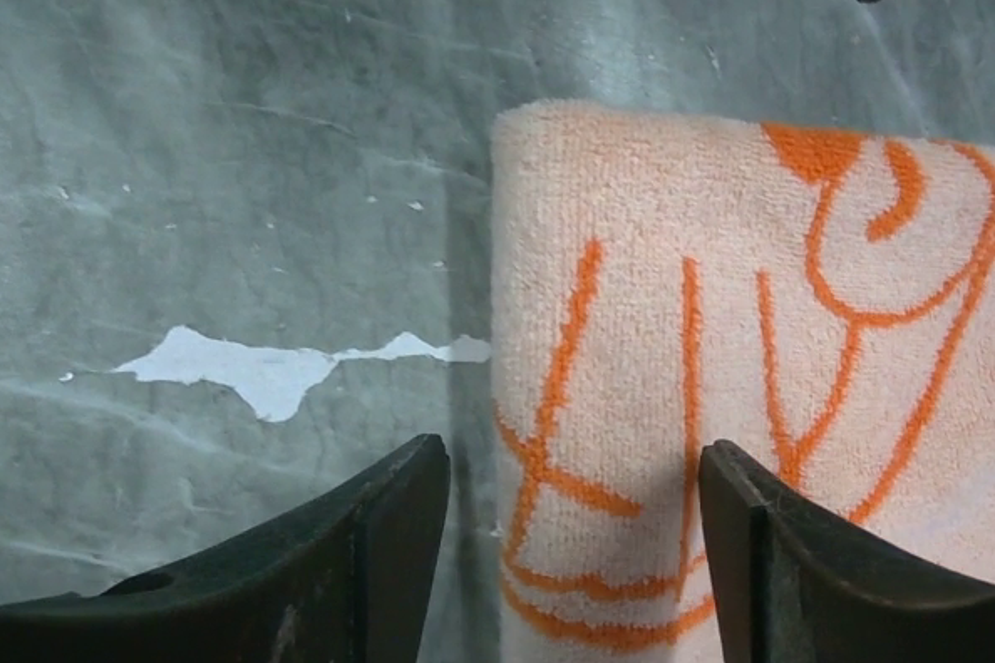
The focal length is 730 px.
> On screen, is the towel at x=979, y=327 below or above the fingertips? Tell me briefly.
In the camera image, the towel at x=979, y=327 is above the fingertips.
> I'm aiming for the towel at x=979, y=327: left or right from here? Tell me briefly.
Right for the towel at x=979, y=327.
